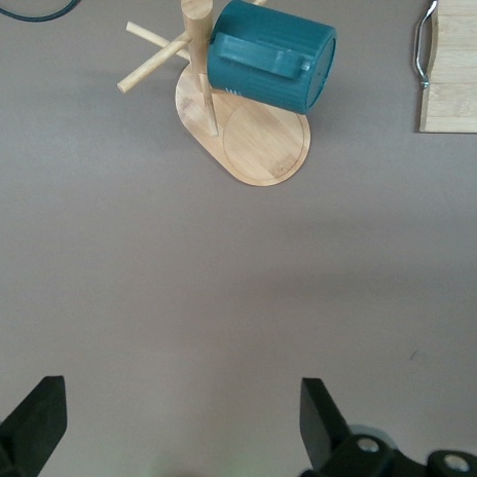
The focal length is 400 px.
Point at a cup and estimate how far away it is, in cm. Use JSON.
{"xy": [271, 58], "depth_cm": 33.4}
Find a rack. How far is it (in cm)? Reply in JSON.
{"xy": [261, 145], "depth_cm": 58.6}
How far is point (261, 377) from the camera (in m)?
0.67
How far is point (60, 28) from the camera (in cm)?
56.6
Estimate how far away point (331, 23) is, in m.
0.56
